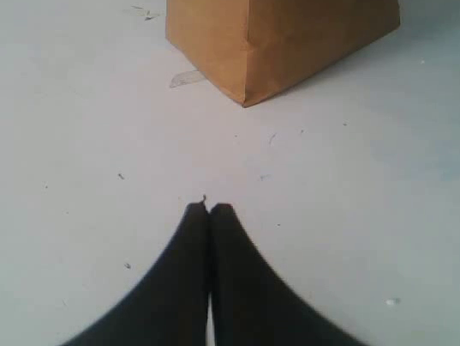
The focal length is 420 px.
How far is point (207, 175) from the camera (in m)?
0.318
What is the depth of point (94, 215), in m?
0.300
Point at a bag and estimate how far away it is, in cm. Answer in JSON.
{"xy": [267, 9], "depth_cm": 32.5}
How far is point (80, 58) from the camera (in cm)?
46.7
